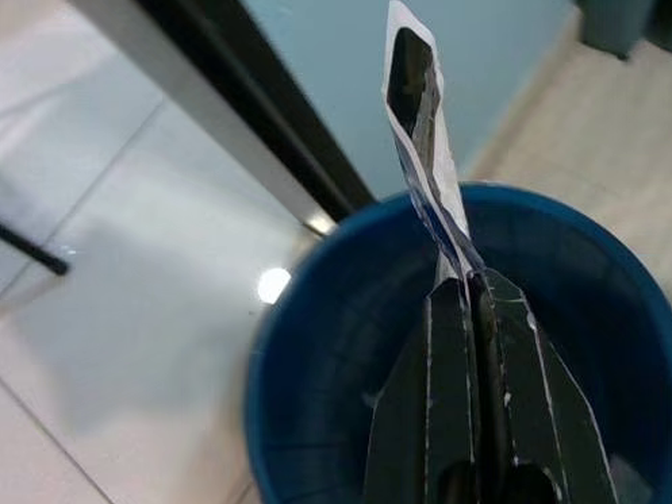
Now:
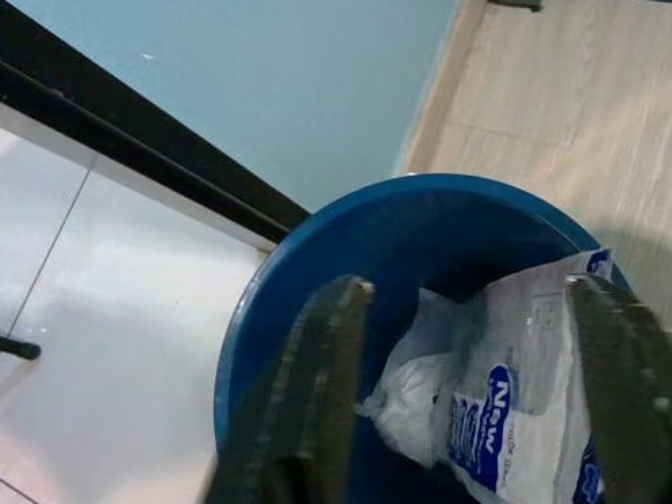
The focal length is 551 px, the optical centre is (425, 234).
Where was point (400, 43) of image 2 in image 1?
[493, 60]
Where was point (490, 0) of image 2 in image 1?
[580, 40]
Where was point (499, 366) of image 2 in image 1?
hidden
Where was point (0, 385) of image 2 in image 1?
[24, 291]
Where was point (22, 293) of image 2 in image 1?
[63, 212]
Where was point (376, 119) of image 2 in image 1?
[453, 126]
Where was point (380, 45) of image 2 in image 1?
[476, 57]
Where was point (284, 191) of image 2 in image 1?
[359, 172]
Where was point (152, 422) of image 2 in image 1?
[158, 365]
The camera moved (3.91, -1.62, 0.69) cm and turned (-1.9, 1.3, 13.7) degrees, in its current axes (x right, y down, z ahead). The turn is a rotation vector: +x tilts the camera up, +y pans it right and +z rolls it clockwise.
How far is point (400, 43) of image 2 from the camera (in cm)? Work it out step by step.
In image 1: (493, 60)
Lens distortion: small
With the camera's turn undone = (493, 60) rotated by (1.9, -1.3, -13.7) degrees = (435, 30)
Disparity in x = 435 - 400 = 35 px
Pixels from centre = 435 - 425 = 10 px
Depth = (focal length * move right - pixels from centre * move ahead) / disparity = (551 * 3.91 - 10 * 0.69) / 35 = (2154.41 - 6.9) / 35 = 2147.51 / 35 = 61.4 cm
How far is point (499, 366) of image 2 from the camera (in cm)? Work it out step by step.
In image 1: hidden, so can't triangulate
Depth ≈ 46.6 cm
